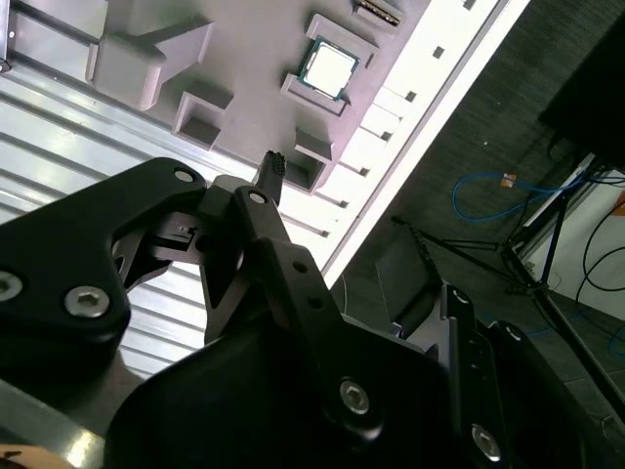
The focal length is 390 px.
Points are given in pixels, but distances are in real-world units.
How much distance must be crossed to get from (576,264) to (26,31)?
5.157ft

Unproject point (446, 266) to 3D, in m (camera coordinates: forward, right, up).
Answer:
(1.506, 0.527, -0.132)

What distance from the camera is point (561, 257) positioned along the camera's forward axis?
1322mm

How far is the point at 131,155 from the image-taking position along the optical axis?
0.366m

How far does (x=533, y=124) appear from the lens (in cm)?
119.7

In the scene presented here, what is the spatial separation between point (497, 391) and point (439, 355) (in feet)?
0.049

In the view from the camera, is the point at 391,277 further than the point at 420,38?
No

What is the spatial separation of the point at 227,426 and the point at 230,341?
0.018 m

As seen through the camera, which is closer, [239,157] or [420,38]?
[420,38]

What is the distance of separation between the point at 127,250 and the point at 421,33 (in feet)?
0.995

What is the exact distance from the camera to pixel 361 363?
7.2 centimetres

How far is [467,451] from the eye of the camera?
0.064m

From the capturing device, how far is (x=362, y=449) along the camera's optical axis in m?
0.061

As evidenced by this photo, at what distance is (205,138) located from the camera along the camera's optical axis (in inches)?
12.58

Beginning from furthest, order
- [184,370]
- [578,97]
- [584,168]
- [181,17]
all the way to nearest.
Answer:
[578,97] > [584,168] > [181,17] > [184,370]

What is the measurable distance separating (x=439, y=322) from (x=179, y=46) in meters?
0.226

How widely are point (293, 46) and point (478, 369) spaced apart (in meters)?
0.289

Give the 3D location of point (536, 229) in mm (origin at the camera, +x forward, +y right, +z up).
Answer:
(1287, 755, 11)

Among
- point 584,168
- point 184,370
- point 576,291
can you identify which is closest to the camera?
point 184,370

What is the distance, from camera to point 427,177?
1.303 meters

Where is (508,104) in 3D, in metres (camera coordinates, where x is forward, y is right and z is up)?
(1.165, 0.598, 0.390)

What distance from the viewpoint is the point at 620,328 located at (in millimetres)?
1592
